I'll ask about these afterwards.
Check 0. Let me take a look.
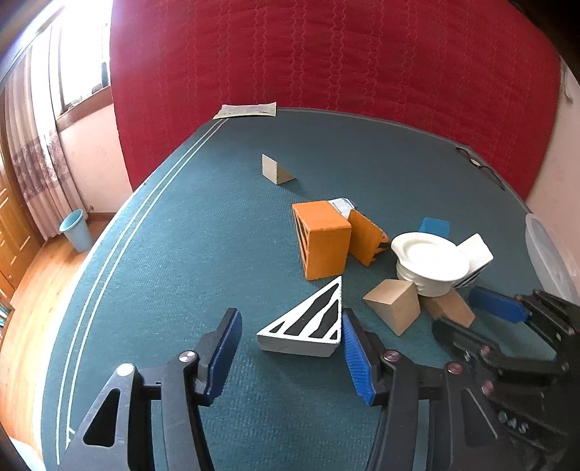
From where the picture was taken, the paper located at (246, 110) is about 43.5 cm away.
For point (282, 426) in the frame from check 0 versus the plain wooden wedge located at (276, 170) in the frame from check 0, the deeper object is the plain wooden wedge located at (276, 170) in the frame from check 0.
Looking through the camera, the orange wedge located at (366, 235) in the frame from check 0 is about 15.0 cm away.
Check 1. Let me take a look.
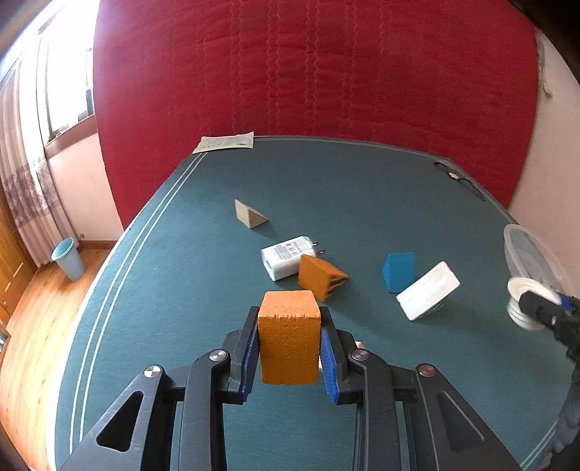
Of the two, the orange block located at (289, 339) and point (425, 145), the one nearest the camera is the orange block located at (289, 339).
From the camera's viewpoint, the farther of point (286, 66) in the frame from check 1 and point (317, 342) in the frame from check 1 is point (286, 66) in the frame from check 1.
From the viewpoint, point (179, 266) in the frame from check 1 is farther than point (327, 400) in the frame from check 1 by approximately 8.1 cm.
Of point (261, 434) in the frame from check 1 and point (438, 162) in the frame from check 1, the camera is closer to point (261, 434) in the frame from check 1.
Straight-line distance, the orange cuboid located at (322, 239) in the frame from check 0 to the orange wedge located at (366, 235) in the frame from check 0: 3.5 cm.
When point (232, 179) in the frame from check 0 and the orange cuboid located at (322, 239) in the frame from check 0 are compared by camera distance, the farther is point (232, 179) in the frame from check 0.
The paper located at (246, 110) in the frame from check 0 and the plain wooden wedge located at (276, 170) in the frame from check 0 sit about 34.3 cm from each other.
